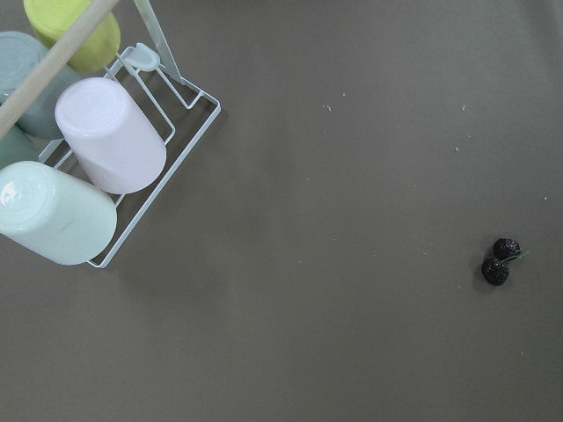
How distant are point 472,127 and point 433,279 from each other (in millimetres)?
191

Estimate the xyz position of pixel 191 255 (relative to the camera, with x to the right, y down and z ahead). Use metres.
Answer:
(-0.100, 0.046, 0.451)

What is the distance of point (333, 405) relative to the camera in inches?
16.84

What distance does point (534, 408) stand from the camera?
17.13 inches

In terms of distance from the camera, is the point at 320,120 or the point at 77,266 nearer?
the point at 77,266

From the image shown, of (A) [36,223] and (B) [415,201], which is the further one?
(B) [415,201]

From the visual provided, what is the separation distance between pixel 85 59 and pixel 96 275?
221mm

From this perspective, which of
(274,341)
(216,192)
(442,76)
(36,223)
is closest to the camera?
(36,223)

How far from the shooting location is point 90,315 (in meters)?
0.434

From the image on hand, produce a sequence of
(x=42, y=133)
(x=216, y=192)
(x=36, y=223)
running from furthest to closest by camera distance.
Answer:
1. (x=216, y=192)
2. (x=42, y=133)
3. (x=36, y=223)

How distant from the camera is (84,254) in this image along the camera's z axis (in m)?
0.345

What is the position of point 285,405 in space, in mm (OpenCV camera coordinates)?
(4, 200, 426)

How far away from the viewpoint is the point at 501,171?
48.4 centimetres

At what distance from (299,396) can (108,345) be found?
20.7 cm

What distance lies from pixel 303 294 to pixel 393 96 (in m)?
0.261

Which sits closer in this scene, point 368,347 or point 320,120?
point 368,347

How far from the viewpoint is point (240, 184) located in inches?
18.43

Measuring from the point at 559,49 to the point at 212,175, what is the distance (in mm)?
467

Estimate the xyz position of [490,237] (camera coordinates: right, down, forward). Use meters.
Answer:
(0.239, 0.028, 0.468)

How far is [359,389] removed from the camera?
432 millimetres

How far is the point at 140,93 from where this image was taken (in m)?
0.483

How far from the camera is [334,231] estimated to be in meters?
0.462

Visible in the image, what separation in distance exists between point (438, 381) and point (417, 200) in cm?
19.8
